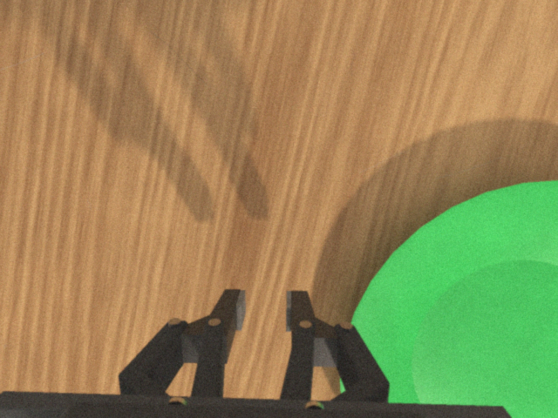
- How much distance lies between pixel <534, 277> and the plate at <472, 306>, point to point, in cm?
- approx 3.6 cm
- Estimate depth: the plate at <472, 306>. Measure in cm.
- It's roughly 18.1 cm from the lens.
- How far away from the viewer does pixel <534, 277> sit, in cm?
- Maybe 17.9 cm.
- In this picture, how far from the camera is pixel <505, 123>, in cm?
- Close to 17.3 cm.
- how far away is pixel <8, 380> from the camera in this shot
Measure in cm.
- About 18.8 cm from the camera.
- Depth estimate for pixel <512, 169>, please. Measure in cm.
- It's 17.6 cm away.
